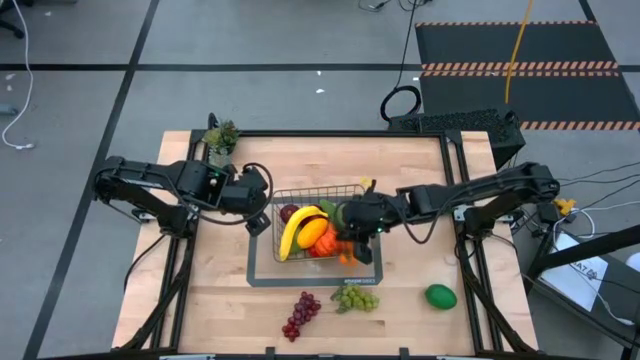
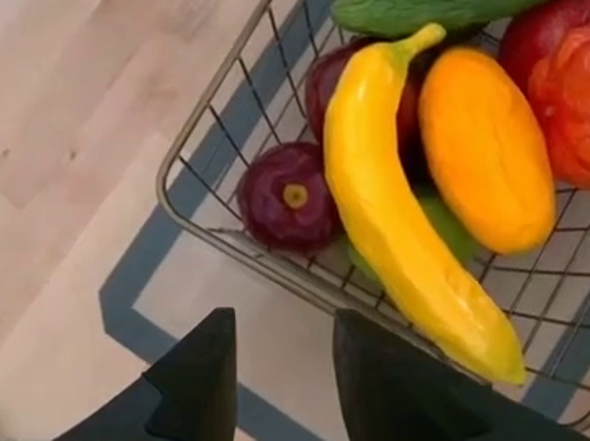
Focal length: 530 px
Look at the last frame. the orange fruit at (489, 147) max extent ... 10.8 centimeters
